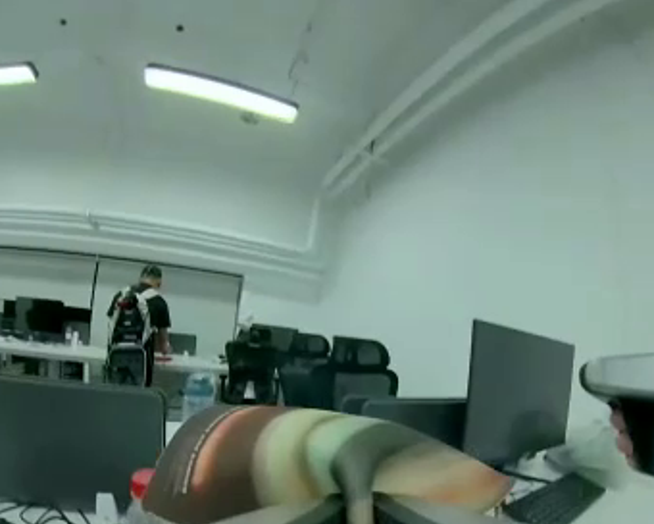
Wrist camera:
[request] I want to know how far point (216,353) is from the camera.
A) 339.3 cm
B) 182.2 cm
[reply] A
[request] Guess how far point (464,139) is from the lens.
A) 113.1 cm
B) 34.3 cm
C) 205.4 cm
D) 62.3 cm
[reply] C
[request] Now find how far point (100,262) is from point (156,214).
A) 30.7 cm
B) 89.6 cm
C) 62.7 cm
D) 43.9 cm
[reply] B
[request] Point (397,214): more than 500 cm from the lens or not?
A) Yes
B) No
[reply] B
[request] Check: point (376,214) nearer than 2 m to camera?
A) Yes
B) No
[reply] B
